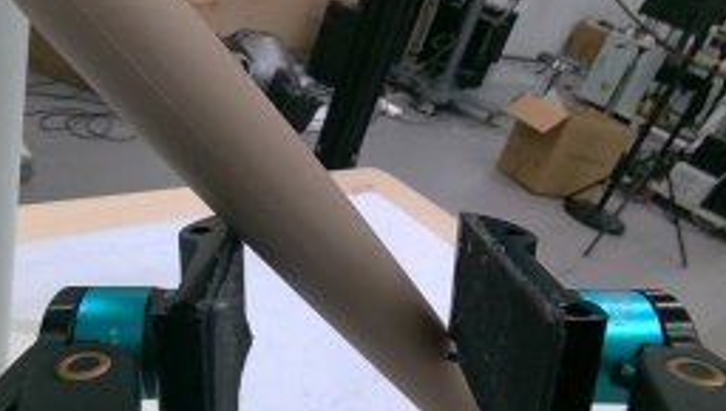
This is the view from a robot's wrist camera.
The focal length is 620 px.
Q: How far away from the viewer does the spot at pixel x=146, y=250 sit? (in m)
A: around 0.427 metres
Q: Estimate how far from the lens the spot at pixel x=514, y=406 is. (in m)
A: around 0.084 metres
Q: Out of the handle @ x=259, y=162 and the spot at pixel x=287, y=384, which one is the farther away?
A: the spot at pixel x=287, y=384
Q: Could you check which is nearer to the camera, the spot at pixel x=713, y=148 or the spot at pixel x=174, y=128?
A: the spot at pixel x=174, y=128
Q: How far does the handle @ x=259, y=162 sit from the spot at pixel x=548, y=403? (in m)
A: around 0.049 metres
